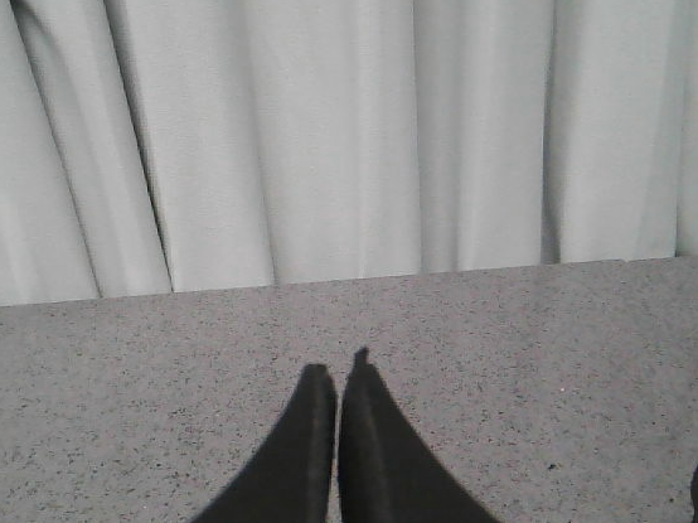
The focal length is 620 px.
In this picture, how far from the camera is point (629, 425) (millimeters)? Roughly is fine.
approximately 467 millimeters
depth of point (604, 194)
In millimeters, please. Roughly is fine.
approximately 647 millimeters
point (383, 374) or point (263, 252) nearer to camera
point (383, 374)
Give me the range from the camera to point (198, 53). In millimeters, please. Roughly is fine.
approximately 531 millimeters
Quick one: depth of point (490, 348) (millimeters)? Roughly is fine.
approximately 549 millimeters
